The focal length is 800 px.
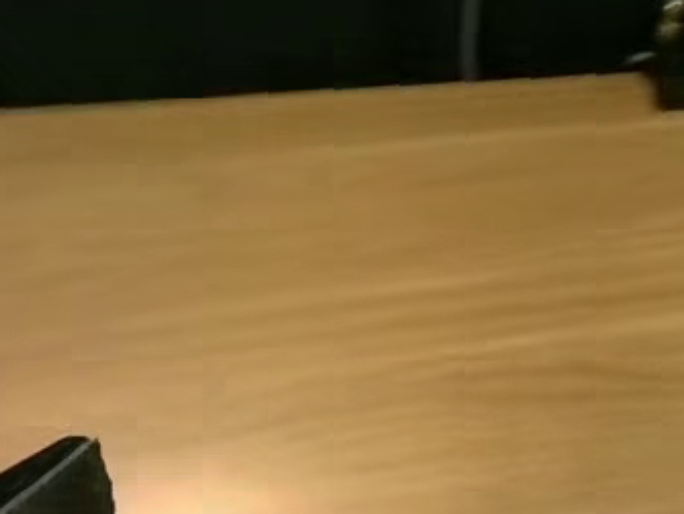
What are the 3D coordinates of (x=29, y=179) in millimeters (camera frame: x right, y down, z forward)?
(-209, -54, 580)

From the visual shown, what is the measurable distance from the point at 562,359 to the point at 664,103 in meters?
0.245

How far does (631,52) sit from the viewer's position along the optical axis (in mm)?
690

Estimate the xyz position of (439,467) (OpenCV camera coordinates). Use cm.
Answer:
(5.1, 10.9, 42.2)

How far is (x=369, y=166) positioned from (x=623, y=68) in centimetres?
24.2

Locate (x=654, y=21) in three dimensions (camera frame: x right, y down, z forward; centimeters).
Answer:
(26.1, -19.8, 63.2)

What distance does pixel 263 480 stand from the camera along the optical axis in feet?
1.403

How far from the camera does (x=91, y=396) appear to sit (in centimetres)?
46.9

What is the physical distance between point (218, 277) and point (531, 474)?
0.732 ft

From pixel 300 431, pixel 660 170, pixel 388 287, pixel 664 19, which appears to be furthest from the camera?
pixel 664 19

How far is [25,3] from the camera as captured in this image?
657 millimetres

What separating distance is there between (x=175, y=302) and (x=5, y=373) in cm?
9.6

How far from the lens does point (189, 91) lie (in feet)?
2.397

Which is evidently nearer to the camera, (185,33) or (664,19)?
(664,19)

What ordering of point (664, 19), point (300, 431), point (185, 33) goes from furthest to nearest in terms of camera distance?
point (185, 33) > point (664, 19) > point (300, 431)

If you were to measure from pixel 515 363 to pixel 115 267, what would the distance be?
0.829 ft

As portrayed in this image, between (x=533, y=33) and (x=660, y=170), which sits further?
(x=533, y=33)

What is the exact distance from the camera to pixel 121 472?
43.8cm

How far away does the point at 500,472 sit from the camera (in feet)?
1.367

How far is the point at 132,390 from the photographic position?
468 millimetres

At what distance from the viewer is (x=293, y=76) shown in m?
0.723

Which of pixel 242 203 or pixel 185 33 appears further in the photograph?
pixel 185 33

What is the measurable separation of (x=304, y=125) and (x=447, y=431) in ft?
0.861
